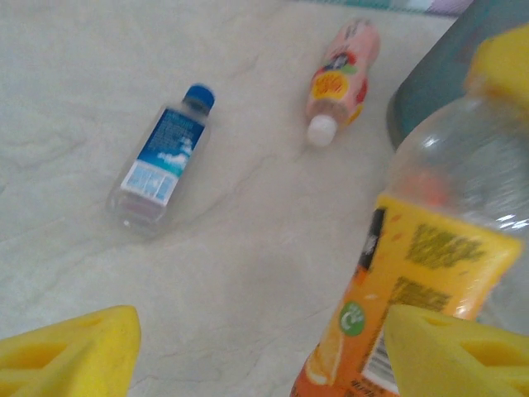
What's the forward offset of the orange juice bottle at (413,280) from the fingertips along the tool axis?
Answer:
Roughly 1.5 inches.
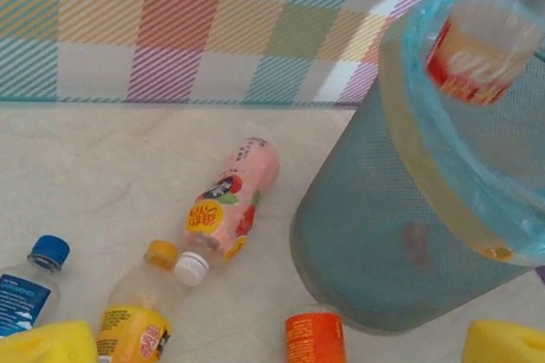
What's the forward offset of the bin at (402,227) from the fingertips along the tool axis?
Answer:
Roughly 10.6 inches.
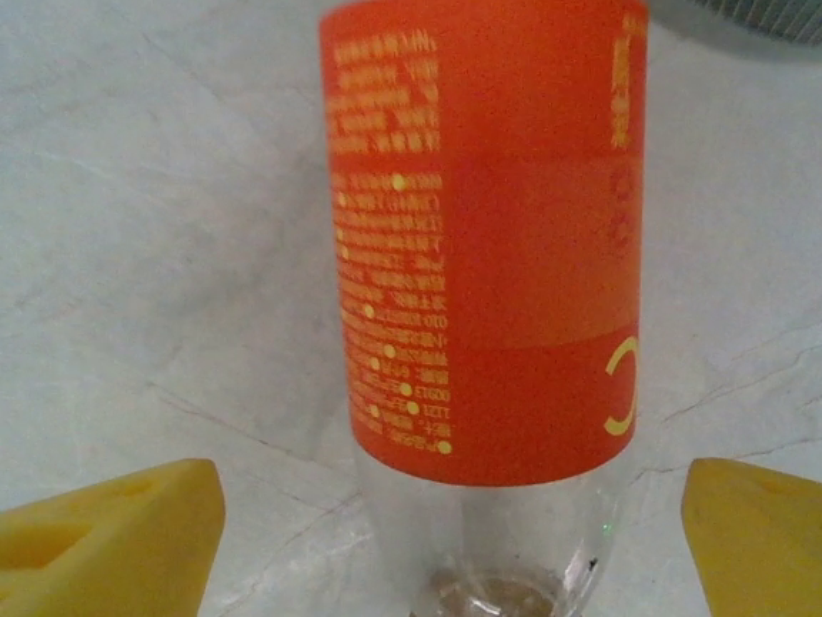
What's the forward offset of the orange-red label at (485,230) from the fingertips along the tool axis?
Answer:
Roughly 0.3 inches.
